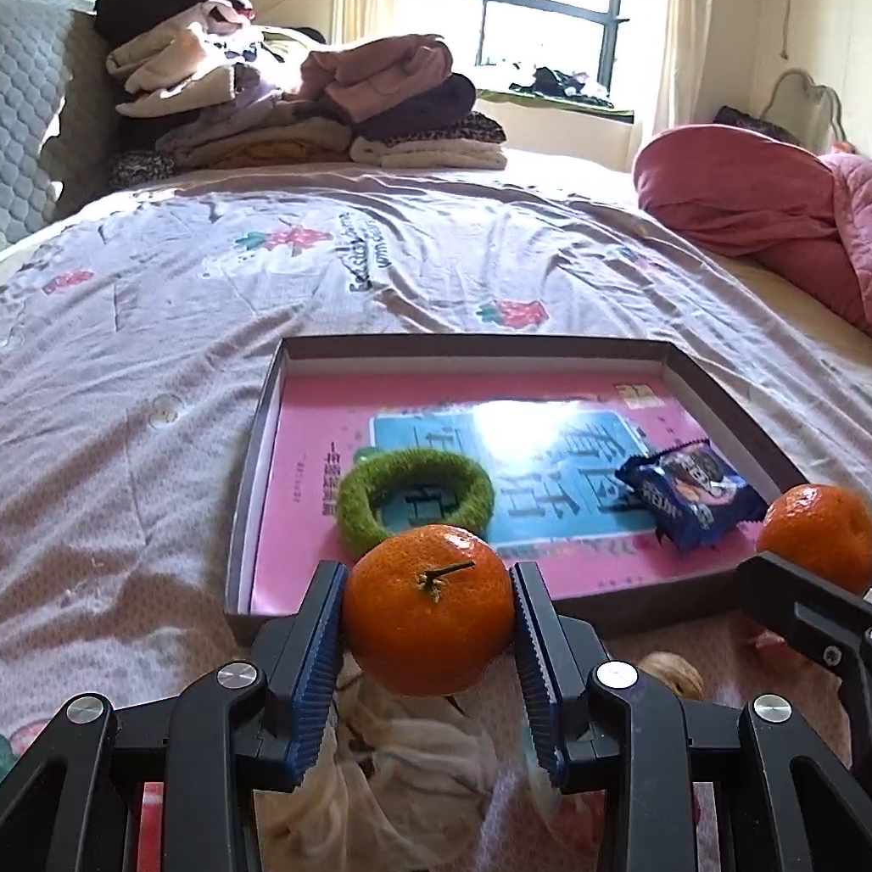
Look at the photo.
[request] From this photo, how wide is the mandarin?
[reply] It measures about 4 cm.
